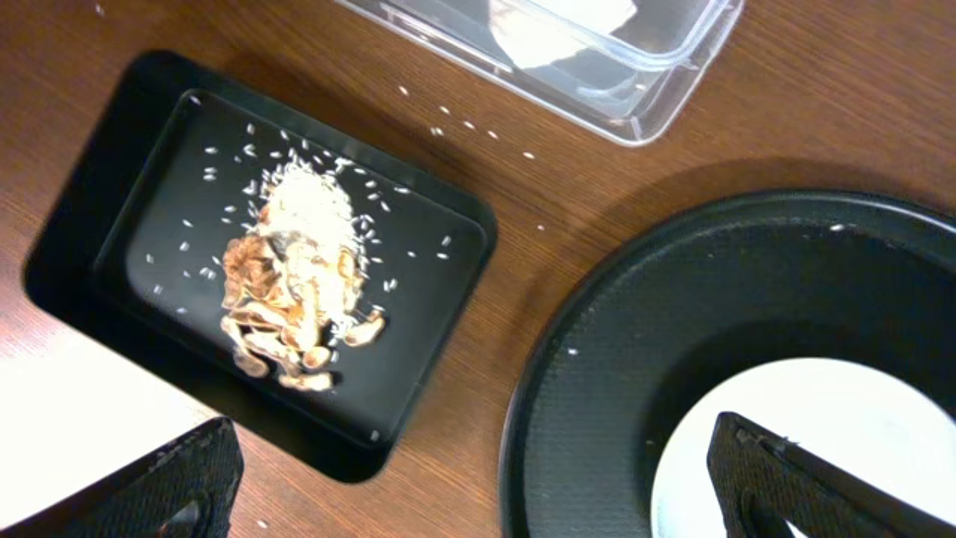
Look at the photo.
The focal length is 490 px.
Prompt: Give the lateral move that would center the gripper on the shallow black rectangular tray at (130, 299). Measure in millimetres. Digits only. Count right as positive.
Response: -250

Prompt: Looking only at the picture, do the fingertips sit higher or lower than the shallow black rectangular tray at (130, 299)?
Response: lower

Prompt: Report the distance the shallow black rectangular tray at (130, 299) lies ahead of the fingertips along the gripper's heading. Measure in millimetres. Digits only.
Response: 229

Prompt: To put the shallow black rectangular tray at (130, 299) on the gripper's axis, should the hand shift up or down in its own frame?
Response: down

